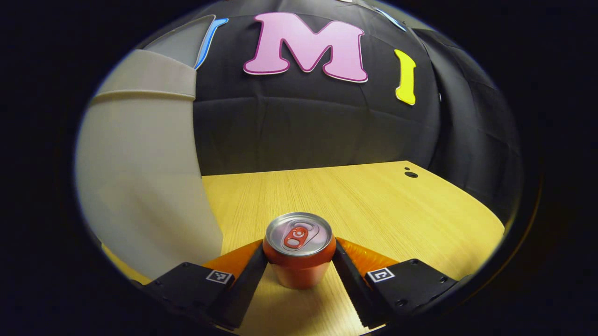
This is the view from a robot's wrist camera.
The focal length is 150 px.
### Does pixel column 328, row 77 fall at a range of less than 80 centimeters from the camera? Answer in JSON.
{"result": true}

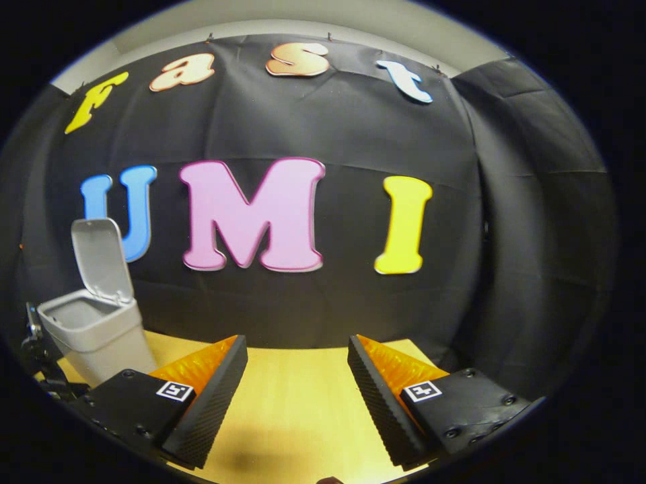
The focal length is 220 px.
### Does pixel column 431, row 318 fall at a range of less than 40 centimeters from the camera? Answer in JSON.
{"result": false}

